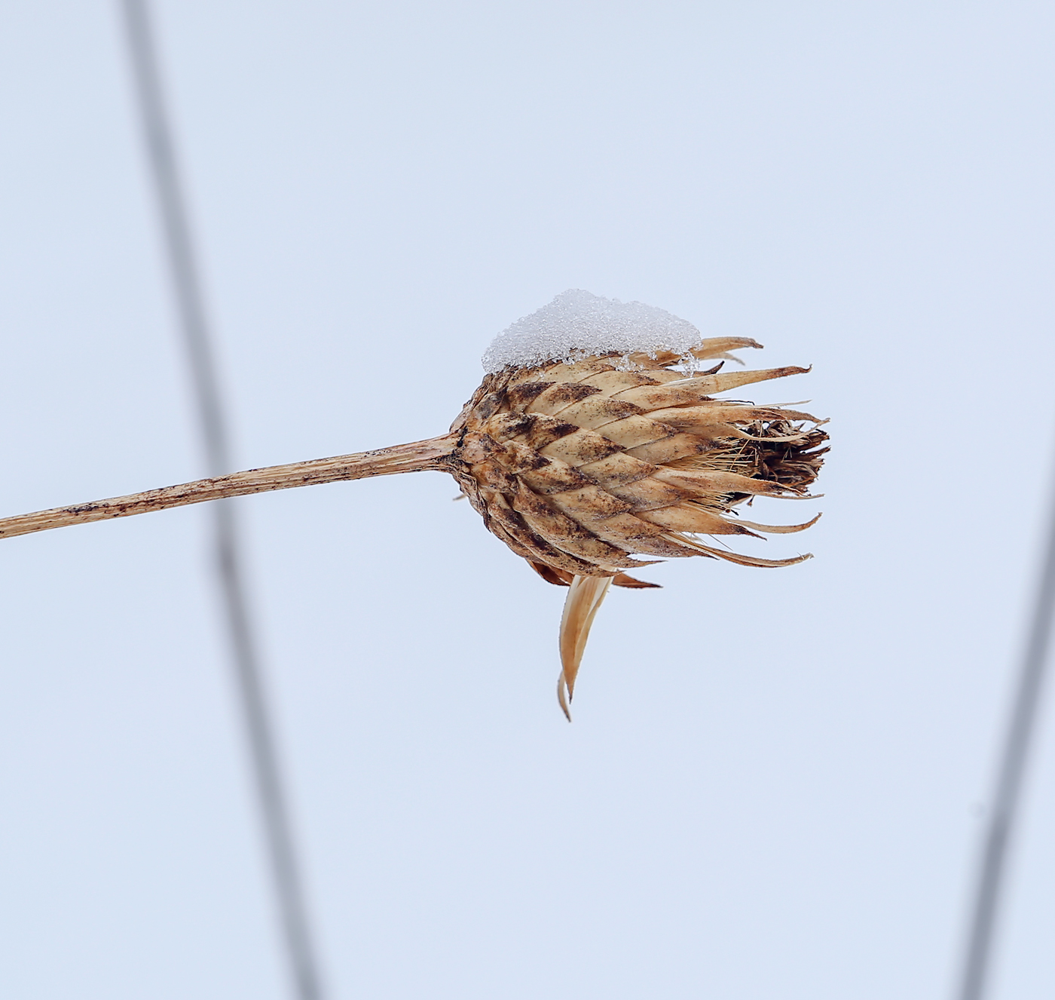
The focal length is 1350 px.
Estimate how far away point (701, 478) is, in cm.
9.2
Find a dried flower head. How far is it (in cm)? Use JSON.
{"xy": [625, 467], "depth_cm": 9.2}
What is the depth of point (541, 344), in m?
0.10
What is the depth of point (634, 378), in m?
0.09
